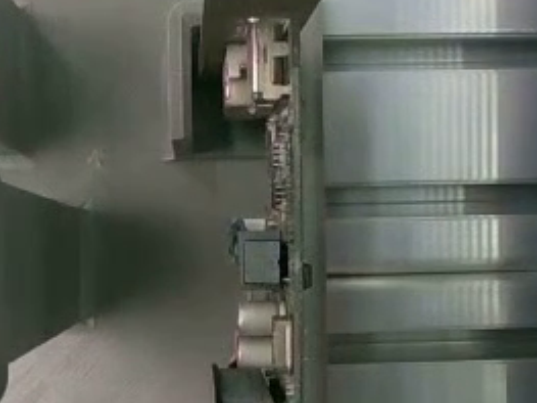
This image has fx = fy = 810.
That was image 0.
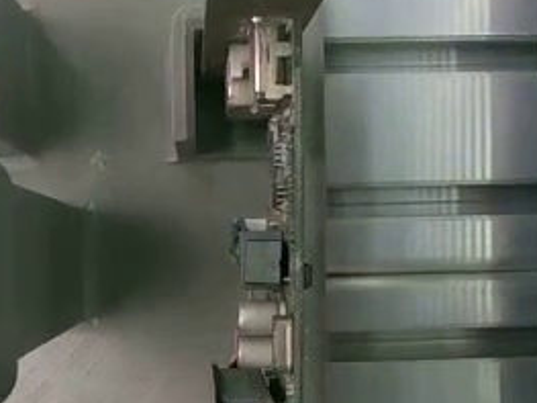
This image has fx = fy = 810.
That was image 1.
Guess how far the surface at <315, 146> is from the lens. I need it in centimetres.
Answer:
approximately 22.5cm
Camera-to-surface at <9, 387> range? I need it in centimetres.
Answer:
approximately 8.8cm
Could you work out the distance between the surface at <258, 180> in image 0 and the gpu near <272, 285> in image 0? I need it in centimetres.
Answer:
approximately 7.5cm
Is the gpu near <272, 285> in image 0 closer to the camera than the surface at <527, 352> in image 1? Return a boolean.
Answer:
true
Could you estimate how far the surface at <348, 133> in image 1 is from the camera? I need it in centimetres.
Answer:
approximately 22.8cm
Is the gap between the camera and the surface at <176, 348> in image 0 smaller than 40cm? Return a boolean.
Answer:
true
